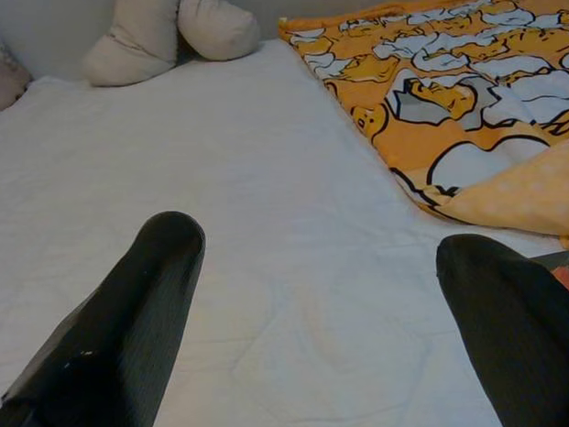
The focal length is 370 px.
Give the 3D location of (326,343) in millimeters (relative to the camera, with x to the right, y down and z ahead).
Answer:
(33, 102, 291)

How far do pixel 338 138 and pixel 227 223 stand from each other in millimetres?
218

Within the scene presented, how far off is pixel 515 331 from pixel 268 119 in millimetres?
602

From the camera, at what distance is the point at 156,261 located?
77 mm

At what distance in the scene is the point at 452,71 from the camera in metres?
0.646

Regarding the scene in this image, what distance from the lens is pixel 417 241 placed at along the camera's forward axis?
1.172ft

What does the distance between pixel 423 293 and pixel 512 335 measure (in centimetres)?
25.3

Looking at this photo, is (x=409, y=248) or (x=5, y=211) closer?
(x=409, y=248)

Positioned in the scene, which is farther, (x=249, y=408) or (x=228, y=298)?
(x=228, y=298)

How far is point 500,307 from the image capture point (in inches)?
2.96

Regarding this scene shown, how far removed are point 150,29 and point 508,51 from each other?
2.646 feet

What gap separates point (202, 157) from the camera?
0.574m

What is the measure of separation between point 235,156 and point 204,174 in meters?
0.056

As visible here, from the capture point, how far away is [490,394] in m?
0.079

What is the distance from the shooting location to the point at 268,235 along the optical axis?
0.405 m

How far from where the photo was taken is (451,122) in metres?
0.489

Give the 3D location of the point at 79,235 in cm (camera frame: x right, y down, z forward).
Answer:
(-25.2, 2.8, 45.8)

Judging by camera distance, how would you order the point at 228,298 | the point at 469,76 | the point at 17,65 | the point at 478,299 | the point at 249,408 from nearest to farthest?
1. the point at 478,299
2. the point at 249,408
3. the point at 228,298
4. the point at 469,76
5. the point at 17,65

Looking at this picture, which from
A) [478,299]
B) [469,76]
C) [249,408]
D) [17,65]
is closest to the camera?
[478,299]

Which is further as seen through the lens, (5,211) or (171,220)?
(5,211)

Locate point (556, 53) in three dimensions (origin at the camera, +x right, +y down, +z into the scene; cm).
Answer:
(47.2, -27.8, 63.4)

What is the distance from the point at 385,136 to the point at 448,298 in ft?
1.439

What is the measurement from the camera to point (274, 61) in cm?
89.1
